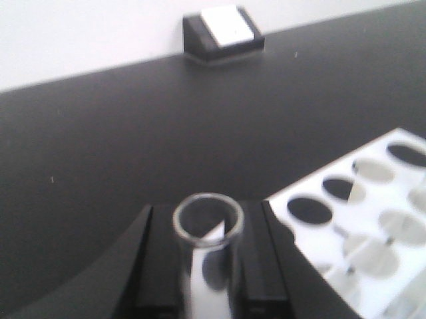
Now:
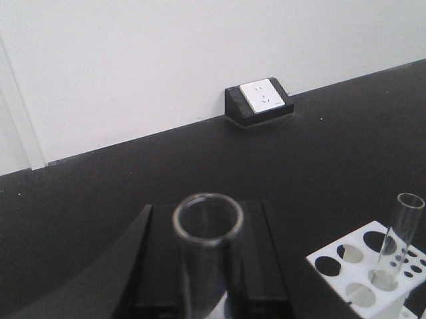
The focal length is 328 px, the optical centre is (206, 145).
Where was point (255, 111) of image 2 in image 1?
[220, 45]
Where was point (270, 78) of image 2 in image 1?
[237, 6]
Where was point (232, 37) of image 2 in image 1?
out of view
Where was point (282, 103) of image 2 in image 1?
[251, 36]
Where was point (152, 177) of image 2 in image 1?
[86, 116]
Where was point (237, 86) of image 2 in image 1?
[199, 15]
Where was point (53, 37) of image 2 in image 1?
out of view
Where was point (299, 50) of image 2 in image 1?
out of view
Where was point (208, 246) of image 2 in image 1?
moved
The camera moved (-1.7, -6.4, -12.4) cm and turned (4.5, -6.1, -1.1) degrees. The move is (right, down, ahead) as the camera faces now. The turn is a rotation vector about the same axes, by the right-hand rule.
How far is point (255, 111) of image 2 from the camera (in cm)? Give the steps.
In image 1: (220, 45)
Lens distortion: small
With the camera's turn undone = (220, 45) rotated by (-4.5, 6.1, 1.1) degrees = (256, 72)
Shift in y = 72 - 111 = -39 px
Pixels from centre = 72 - 145 = -73 px
Depth = (focal length * move down - pixels from centre * move ahead) / shift = (328 * (-6.4) - (-73) * (-12.4)) / (-39) = (-2099.2 - 905.2) / (-39) = -3004.4 / (-39) = 77.0 cm
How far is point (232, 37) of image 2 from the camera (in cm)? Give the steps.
In image 1: out of view, so can't triangulate
Estimated depth ~ 74.4 cm
